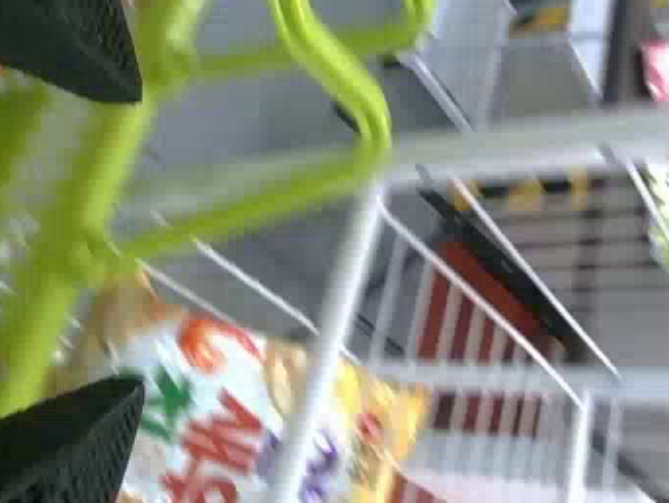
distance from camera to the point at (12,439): 14 centimetres.
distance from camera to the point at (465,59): 207 centimetres.
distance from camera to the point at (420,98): 204 centimetres.
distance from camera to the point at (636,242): 114 centimetres.
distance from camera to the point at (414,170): 30 centimetres.
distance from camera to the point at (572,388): 48 centimetres.
